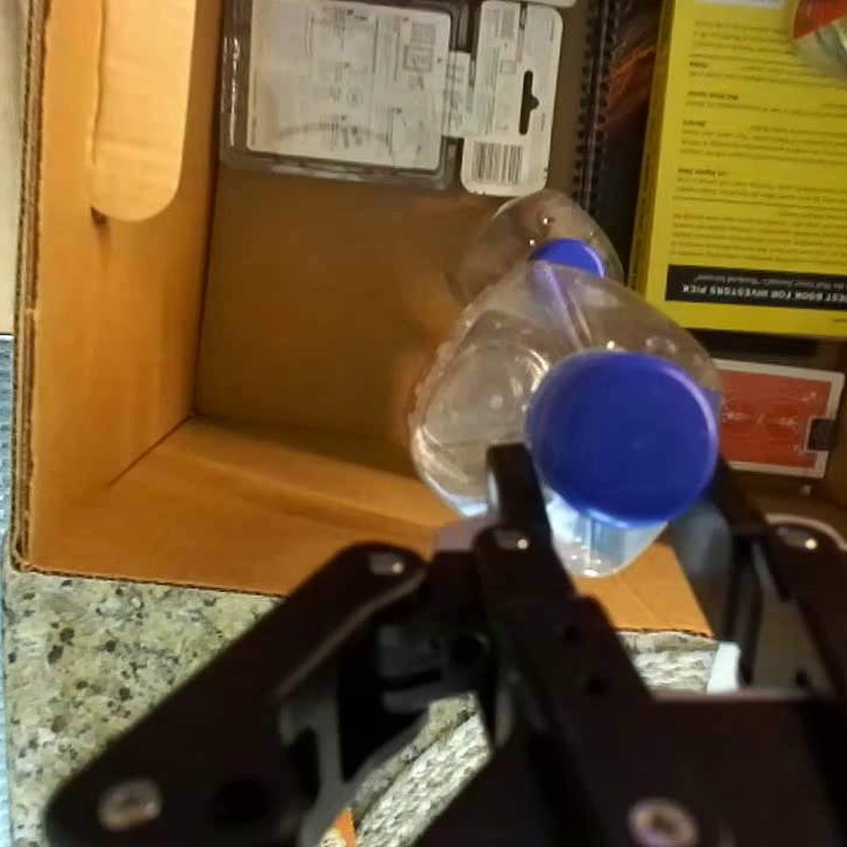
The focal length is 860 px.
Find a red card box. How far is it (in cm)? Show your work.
Position in the image: (779, 419)
Opposite edges: (768, 473), (781, 365)
Size in the image = √((781 − 768)² + (473 − 365)²) = 109 px
Physical size ≈ 6.7 cm
Distance from the camera = focal length × physical size ÷ size in the image = 860 × 6.7 ÷ 109 = 52.9 cm
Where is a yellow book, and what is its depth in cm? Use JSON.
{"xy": [774, 212], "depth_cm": 47.3}
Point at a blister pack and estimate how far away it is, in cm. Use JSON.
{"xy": [349, 88], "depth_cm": 45.8}
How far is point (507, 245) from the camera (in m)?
0.37
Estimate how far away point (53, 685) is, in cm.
41.9
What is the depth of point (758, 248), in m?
0.48
